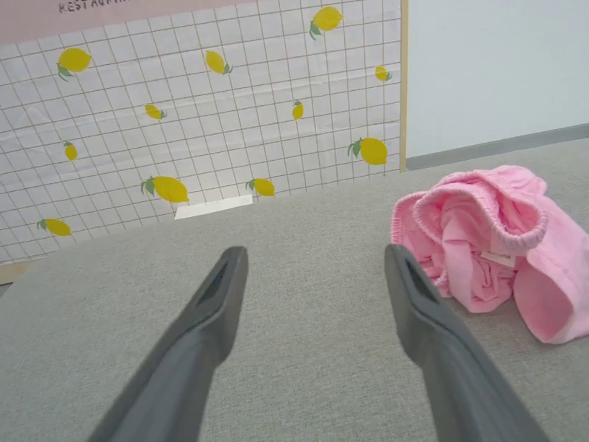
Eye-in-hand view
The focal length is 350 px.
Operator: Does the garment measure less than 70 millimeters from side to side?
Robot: nope
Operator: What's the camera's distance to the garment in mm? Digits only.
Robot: 236
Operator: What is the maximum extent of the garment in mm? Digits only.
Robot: 156
